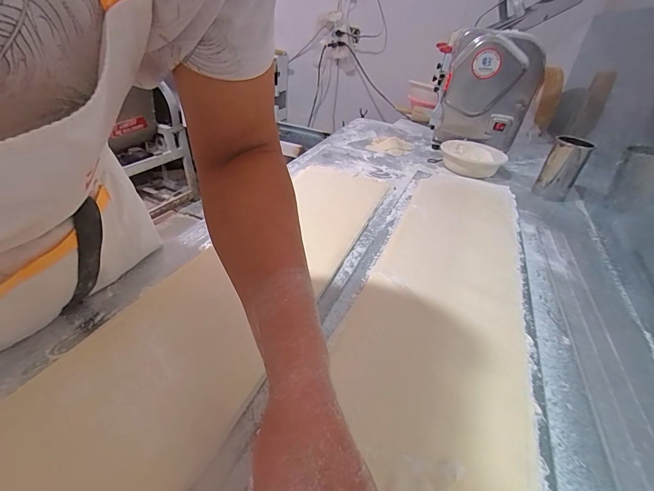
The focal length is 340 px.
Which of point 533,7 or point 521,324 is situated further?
point 533,7

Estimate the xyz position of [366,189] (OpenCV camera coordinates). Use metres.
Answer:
(0.099, -0.141, 0.852)

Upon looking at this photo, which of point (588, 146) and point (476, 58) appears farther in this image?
point (476, 58)

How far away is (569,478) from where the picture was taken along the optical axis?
0.35 m

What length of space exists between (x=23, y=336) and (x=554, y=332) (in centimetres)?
73.7

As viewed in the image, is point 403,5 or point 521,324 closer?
point 521,324

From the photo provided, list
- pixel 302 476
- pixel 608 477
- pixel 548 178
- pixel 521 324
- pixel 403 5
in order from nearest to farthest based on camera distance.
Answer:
1. pixel 302 476
2. pixel 608 477
3. pixel 521 324
4. pixel 548 178
5. pixel 403 5

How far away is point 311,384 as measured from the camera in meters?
0.21

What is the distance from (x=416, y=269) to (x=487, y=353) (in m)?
0.18

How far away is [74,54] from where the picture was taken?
0.610 feet

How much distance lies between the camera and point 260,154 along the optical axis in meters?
0.33

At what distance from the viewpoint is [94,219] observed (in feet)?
1.25

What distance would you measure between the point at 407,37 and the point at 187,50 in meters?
1.60

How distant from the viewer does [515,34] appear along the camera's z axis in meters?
0.93

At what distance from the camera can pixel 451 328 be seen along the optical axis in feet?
1.46

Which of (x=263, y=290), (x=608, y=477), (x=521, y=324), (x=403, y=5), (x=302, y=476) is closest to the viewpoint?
(x=302, y=476)

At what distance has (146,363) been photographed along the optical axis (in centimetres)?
39.4

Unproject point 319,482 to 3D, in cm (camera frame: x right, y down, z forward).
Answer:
(-0.4, 12.7, 18.1)

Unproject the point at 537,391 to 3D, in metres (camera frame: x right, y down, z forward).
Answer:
(0.245, 0.170, 0.392)

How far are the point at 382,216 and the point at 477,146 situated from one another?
1.838 feet

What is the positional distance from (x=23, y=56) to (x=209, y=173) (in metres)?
0.17

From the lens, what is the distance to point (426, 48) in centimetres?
148.3

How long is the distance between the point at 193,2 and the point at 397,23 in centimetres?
166.3
